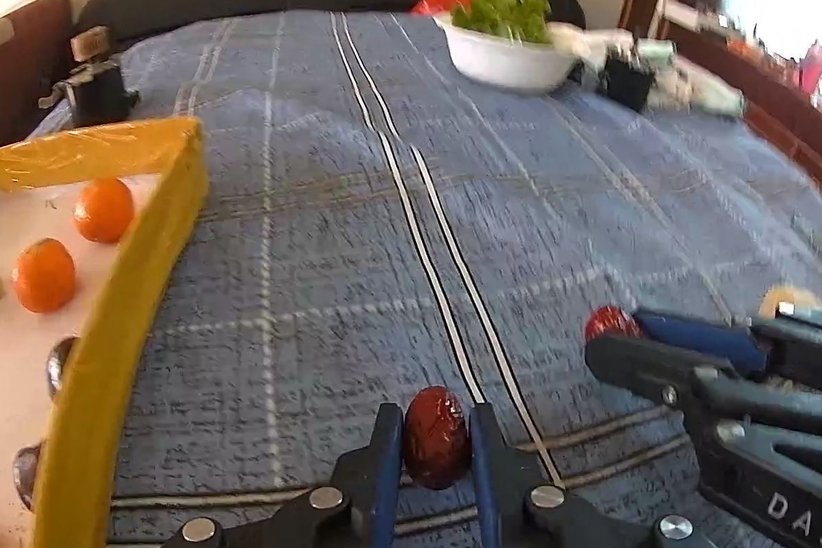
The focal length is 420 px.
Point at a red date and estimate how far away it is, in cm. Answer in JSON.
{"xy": [436, 445], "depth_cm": 11.0}
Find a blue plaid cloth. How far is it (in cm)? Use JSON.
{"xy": [303, 291], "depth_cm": 16.8}
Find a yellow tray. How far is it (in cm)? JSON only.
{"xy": [118, 366], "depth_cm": 11.2}
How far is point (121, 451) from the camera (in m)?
0.110
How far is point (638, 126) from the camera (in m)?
0.320
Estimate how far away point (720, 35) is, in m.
0.850
